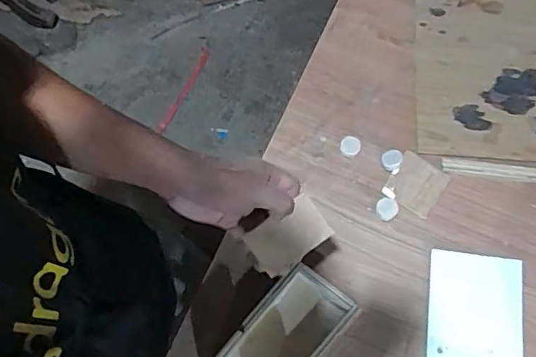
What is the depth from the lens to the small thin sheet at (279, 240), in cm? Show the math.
Edge pixels: (253, 262), (325, 218)
True span across the view ≈ 8.2 cm
Span in pixels = √((325 − 253)² + (262 − 218)²) = 84 px
Focal length ≈ 510 px
Depth = focal length × true span / span in pixels = 510 × 8.2 / 84 = 49.8 cm
